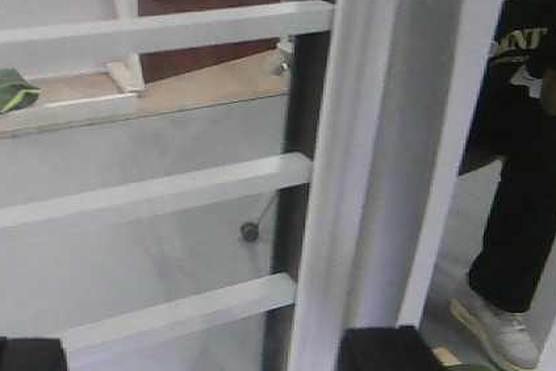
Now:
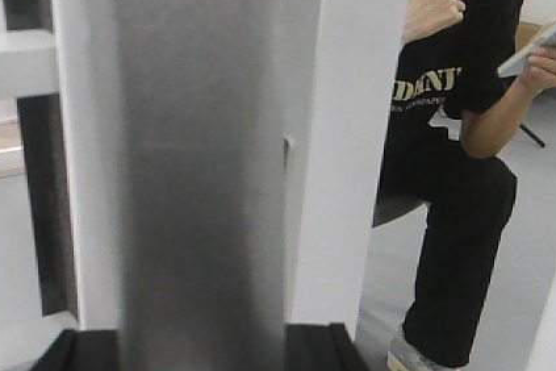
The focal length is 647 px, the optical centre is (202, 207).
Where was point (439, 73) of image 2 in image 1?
[525, 32]
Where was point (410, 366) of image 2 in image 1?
[473, 311]
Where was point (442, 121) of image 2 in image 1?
[523, 79]
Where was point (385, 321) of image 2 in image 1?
[451, 271]
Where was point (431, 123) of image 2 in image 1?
[513, 81]
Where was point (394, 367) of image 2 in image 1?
[457, 312]
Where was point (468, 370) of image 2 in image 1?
[528, 316]
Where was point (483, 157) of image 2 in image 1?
out of view
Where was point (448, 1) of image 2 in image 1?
out of view
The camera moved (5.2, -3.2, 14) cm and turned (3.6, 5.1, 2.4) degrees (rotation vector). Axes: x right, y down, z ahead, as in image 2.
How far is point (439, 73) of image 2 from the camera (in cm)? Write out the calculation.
Same point in image 1: (525, 32)
Lens distortion: small
With the camera's turn undone = (525, 32) rotated by (-3.6, -5.1, -2.4) degrees = (446, 69)
Disparity in x = 446 − 439 = 7 px, too small to triangulate
Depth ≈ 113.1 cm
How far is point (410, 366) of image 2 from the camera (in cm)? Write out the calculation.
Same point in image 1: (473, 311)
Lens distortion: small
With the camera's turn undone = (473, 311) rotated by (-3.6, -5.1, -2.4) degrees = (415, 339)
Disparity in y = 339 − 366 = -27 px
Pixels from centre = 339 − 207 = 132 px
Depth = (focal length × move down − pixels from centre × move ahead) ÷ disparity = (647 × (-3.2) − 132 × 14) ÷ (-27) = (-2070.4 − 1848) ÷ (-27) = -3918.4 ÷ (-27) = 145.1 cm
